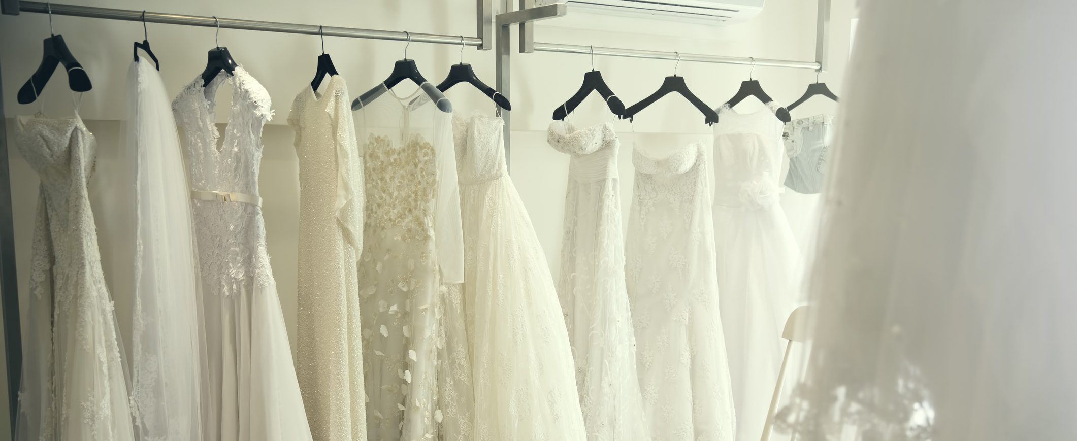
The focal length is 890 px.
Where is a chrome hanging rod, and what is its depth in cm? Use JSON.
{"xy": [671, 55], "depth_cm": 437.4}
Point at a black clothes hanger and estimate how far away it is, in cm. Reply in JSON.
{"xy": [401, 75], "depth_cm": 360.3}
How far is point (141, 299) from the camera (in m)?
2.991
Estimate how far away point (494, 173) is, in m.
3.681
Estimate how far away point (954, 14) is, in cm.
152.5
